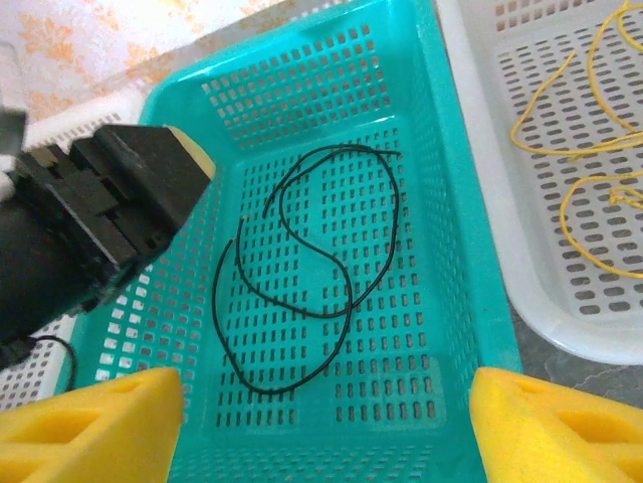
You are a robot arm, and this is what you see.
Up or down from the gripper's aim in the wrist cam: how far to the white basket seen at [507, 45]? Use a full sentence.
The up/down offset of the white basket seen at [507, 45] from the tool axis, in the gripper frame, is 75 mm up.

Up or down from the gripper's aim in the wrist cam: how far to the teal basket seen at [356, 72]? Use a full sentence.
The up/down offset of the teal basket seen at [356, 72] from the tool axis, in the gripper frame, is 52 mm up.

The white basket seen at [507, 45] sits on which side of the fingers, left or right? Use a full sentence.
With the gripper as reference, the white basket seen at [507, 45] sits to the right.

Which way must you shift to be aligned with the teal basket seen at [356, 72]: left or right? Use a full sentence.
To bring the tool in line with the teal basket seen at [356, 72], nudge it right.

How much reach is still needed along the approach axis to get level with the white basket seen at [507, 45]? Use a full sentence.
Only counting the approach direction, the white basket seen at [507, 45] is forward of the fingertip plane by 336 mm.

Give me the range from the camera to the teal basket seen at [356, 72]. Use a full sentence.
From the viewpoint of this photo, the teal basket seen at [356, 72] is 350 mm away.

